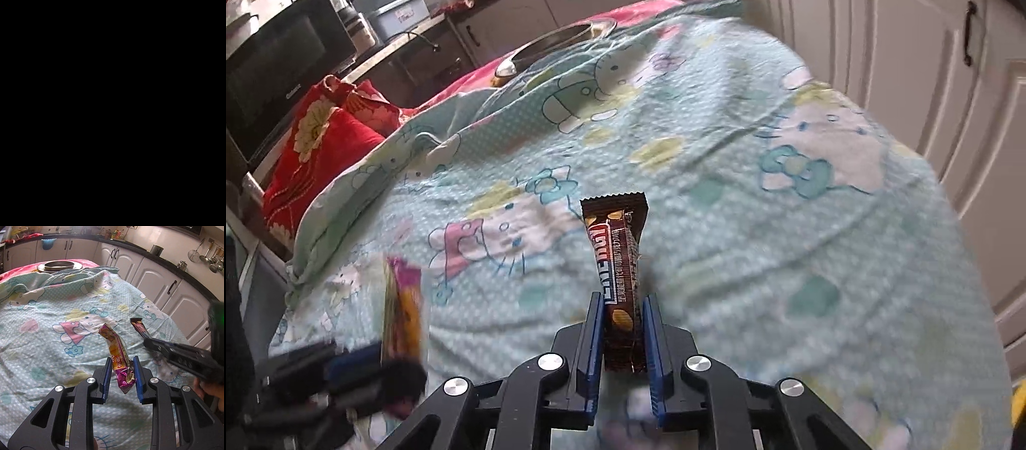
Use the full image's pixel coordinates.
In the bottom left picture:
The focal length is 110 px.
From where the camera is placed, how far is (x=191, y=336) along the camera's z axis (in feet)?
2.070

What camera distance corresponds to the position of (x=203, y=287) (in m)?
0.431

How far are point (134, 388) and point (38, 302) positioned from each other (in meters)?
0.253

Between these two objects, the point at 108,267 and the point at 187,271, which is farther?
the point at 187,271

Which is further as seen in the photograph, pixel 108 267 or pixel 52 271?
pixel 108 267

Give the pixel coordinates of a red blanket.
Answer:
[14,272]

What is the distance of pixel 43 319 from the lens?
159 mm

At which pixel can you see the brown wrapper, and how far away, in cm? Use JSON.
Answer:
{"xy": [138, 326], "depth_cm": 20.4}

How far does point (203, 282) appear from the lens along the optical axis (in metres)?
0.732

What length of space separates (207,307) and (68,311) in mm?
781

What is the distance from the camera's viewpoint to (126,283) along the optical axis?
0.372 metres

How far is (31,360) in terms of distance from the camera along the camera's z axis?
0.115 meters

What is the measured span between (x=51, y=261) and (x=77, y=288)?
348 millimetres

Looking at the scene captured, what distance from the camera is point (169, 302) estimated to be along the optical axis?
0.694 meters

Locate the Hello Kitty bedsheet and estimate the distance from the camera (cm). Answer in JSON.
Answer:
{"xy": [44, 329], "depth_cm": 14.7}

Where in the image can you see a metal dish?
(59, 265)

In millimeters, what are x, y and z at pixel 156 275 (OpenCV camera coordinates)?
(345, -506, 695)

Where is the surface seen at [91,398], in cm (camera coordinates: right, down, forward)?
(-1.5, 4.2, 6.5)

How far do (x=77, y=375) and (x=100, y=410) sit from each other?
0.054m

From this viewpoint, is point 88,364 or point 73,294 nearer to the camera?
point 88,364

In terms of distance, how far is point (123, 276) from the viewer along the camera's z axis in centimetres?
95.9
